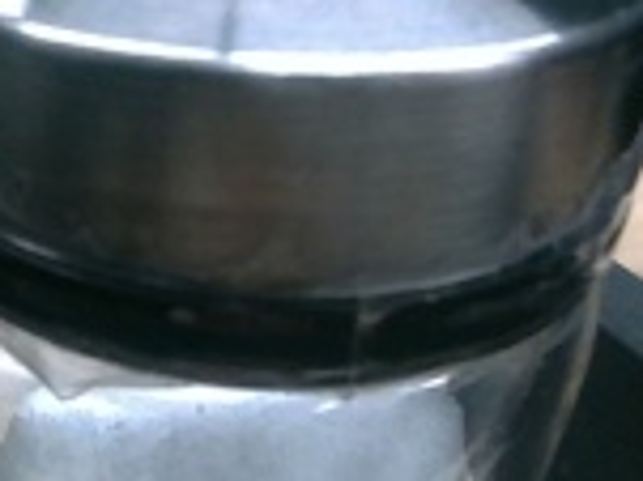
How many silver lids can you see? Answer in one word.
One
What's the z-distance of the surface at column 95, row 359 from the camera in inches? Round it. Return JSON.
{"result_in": 2}
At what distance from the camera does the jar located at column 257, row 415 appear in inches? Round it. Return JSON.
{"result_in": 2}
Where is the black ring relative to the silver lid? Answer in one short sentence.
The black ring is just under the silver lid.
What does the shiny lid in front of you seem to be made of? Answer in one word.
Metal
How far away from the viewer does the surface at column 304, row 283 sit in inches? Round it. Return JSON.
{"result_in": 2}
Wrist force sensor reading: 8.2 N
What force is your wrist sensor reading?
8.2 N
